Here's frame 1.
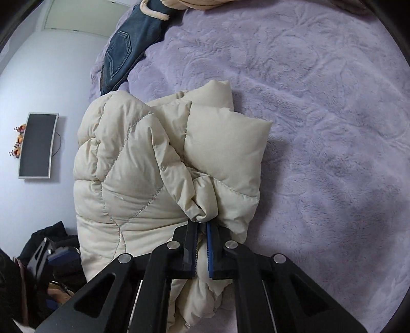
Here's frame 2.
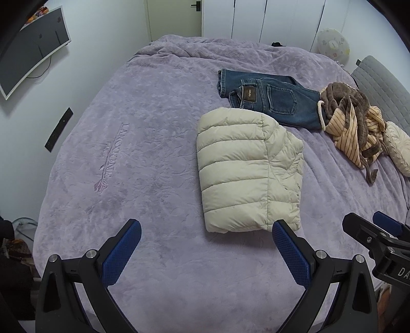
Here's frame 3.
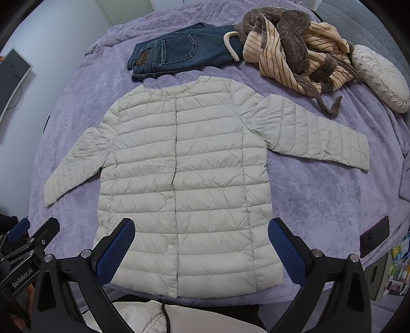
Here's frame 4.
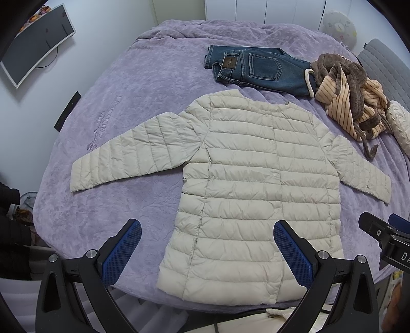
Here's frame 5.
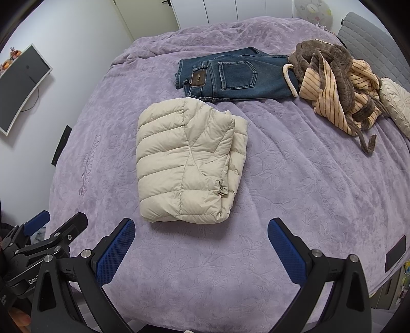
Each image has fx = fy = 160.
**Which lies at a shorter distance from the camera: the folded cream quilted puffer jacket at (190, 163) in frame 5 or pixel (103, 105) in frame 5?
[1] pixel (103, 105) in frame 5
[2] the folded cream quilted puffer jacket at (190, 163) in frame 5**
2

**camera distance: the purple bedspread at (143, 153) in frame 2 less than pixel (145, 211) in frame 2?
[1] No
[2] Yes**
1

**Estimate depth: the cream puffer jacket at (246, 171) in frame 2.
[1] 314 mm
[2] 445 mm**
1

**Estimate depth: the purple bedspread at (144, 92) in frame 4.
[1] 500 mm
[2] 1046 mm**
1

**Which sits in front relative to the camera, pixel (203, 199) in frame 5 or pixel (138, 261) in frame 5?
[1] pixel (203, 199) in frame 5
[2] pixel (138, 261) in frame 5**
1

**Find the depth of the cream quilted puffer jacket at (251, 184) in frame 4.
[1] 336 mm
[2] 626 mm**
1

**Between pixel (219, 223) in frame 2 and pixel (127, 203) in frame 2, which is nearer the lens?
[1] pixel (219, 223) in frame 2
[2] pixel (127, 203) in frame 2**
1

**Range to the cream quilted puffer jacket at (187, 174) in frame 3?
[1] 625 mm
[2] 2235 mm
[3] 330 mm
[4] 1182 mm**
3

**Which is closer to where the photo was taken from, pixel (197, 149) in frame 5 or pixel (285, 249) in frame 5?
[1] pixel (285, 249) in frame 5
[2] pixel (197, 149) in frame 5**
1

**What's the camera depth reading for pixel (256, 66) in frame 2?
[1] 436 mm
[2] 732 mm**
2

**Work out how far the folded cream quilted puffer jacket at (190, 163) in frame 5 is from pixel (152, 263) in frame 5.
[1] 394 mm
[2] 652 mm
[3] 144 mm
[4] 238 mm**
4

